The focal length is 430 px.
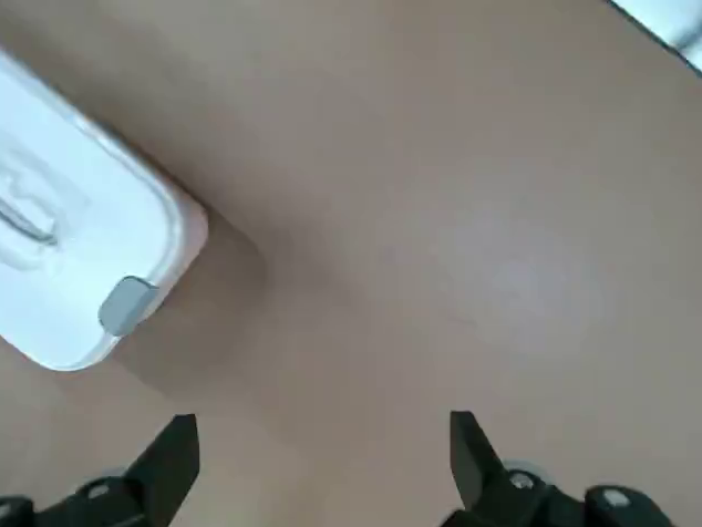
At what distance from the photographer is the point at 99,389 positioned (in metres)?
0.522

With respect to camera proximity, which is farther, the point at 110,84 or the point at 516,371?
the point at 516,371

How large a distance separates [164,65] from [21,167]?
179 millimetres

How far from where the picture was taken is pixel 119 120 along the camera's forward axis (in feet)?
1.446

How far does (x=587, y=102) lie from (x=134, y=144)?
1.623 feet

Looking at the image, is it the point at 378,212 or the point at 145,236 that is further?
the point at 378,212

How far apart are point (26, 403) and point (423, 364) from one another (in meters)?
0.530

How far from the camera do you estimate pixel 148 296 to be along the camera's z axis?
0.452 m

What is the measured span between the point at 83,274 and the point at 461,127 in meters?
0.439

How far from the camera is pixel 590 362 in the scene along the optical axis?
527 millimetres

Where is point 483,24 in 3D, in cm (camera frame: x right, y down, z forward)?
(14.8, -26.7, 47.6)

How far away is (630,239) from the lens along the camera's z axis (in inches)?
19.73

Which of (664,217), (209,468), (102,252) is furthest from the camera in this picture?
(209,468)

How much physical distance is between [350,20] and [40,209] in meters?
0.391

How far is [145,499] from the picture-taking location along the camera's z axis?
10.6 centimetres

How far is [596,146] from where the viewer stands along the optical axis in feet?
1.589

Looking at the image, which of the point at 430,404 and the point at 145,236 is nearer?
the point at 145,236

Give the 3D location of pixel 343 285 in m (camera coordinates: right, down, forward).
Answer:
(-0.009, 0.027, 0.540)

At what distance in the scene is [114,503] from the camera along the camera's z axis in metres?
0.092

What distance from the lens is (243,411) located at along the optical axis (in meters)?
0.572

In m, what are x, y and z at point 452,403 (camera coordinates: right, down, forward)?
(0.130, 0.180, 0.548)

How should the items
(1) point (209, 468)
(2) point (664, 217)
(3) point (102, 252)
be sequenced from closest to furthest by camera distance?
(3) point (102, 252) < (2) point (664, 217) < (1) point (209, 468)

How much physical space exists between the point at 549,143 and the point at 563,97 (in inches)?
1.99
